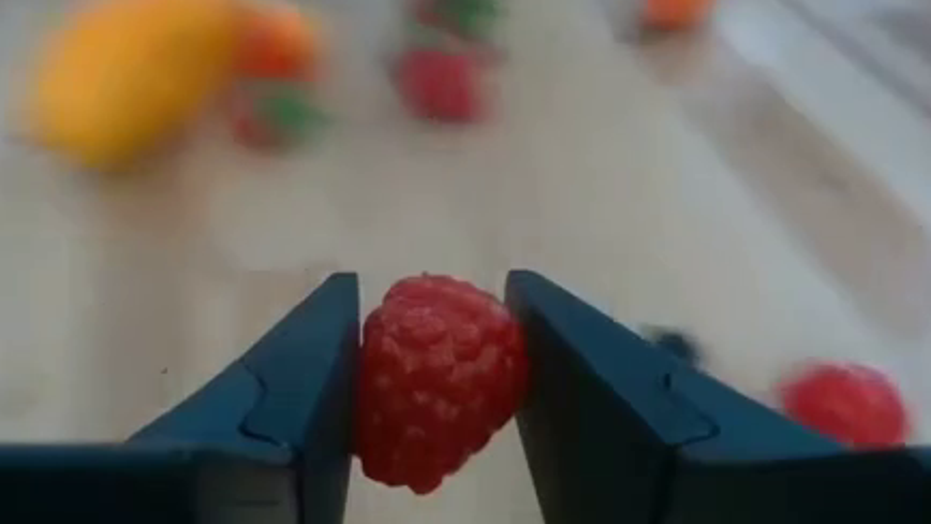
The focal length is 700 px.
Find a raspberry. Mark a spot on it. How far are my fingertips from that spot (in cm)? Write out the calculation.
Where the fingertips would meet: pixel (442, 305), depth ≈ 11.0 cm
Raspberry: pixel (442, 351), depth ≈ 8.6 cm
Forward = object depth − fingertip depth = 8.6 − 11.0 = -2.4 cm
Right of the fingertips ≈ -0.2 cm
Down from the fingertips ≈ 0.2 cm
Straight-line distance = √(forward² + right² + down²) = √((-2.4)² + (-0.2)² + 0.2²) = 2.4 cm
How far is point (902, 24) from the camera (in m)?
0.283
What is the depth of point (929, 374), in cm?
17.6
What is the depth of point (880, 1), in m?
0.296
